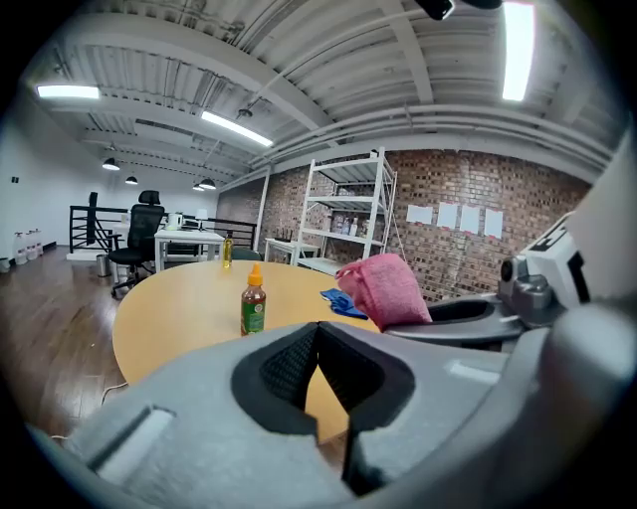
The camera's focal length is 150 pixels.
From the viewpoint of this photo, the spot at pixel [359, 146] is 2.12 m away.
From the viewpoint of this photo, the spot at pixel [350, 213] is 2.23 m away.
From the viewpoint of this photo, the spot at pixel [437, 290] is 1.45 m away.
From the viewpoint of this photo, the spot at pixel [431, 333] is 0.08 m away.
